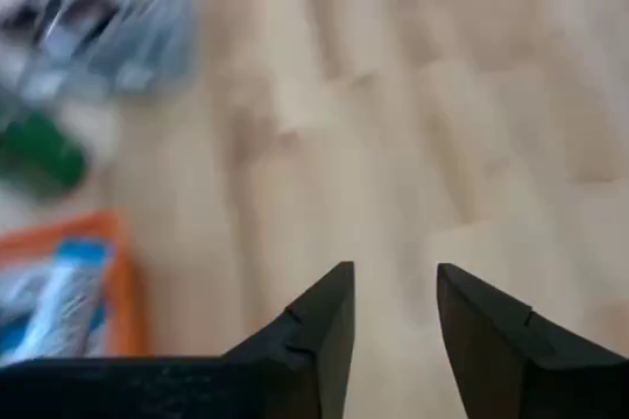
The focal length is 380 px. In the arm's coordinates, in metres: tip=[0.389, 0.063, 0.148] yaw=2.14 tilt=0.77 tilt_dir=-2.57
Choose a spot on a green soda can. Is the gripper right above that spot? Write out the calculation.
Green soda can: pixel (37, 162)
Spot straight below the gripper: (382, 337)
Gap right in the picture ≈ -0.224 m
Gap up in the picture ≈ 0.104 m
Picture right, in the arm's axes = (cos(yaw), sin(yaw)) = (cos(2.14), sin(2.14)) = (-0.539, 0.842)
Picture up, in the arm's axes = (-sin(yaw), cos(yaw)) = (-0.842, -0.539)
Move = gap right * picture right + gap up * picture up = -0.224 * (-0.539, 0.842) + 0.104 * (-0.842, -0.539) = (0.033, -0.245) m
New position = tip + move = (0.389, 0.063) + (0.033, -0.245) = (0.422, -0.182) m
Distance to move = sqrt(0.033^2 + (-0.245)^2) = 0.247 m
Lined up (within 0.02 m)? 0.247 >= 0.02, so no
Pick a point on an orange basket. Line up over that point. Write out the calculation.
Orange basket: pixel (29, 244)
Spot straight below the gripper: (382, 337)
Gap right in the picture ≈ -0.206 m
Gap up in the picture ≈ 0.046 m
Picture right, in the arm's axes = (cos(yaw), sin(yaw)) = (cos(2.14), sin(2.14)) = (-0.539, 0.842)
Picture up, in the arm's axes = (-sin(yaw), cos(yaw)) = (-0.842, -0.539)
Move = gap right * picture right + gap up * picture up = -0.206 * (-0.539, 0.842) + 0.046 * (-0.842, -0.539) = (0.072, -0.198) m
New position = tip + move = (0.389, 0.063) + (0.072, -0.198) = (0.461, -0.135) m
Distance to move = sqrt(0.072^2 + (-0.198)^2) = 0.211 m
Lined up already (within 0.02 m)? 0.211 >= 0.02, so no
